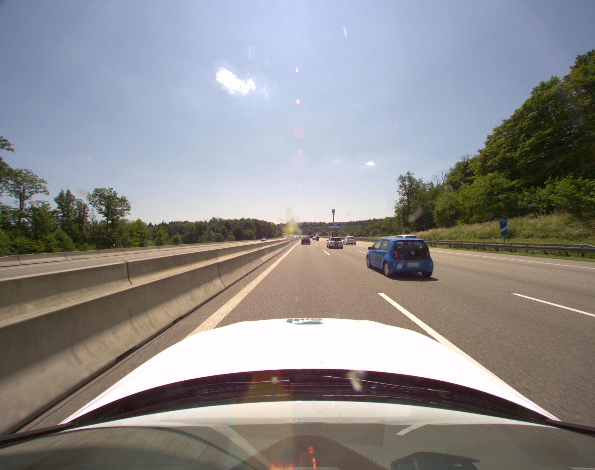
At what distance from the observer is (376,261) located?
958cm

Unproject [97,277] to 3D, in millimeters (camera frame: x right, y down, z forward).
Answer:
(-4716, 998, 5144)

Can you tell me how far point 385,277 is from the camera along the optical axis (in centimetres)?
820

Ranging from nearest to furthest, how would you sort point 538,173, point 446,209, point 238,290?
point 238,290, point 538,173, point 446,209

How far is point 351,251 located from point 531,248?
13754mm

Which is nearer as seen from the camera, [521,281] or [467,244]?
[521,281]

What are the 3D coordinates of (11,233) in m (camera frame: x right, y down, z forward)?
(-52.30, -0.13, 40.08)

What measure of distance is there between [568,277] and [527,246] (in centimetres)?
1265

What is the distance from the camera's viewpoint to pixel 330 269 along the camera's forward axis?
33.5 ft

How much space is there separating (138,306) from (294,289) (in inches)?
150

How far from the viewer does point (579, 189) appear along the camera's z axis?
58.8 ft

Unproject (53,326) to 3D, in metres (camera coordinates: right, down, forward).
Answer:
(-2.47, 0.91, 2.22)

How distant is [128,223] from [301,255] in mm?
80941

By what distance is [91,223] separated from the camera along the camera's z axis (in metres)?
60.8

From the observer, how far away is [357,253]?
19176 millimetres

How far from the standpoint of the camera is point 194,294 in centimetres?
491

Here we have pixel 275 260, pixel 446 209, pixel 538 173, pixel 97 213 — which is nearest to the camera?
pixel 275 260

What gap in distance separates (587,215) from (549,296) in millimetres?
20350

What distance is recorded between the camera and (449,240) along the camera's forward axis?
102 feet

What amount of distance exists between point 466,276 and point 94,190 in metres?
81.7

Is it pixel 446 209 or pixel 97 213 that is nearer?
pixel 446 209

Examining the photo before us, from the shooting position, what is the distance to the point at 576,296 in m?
5.52

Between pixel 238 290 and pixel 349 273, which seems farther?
pixel 349 273
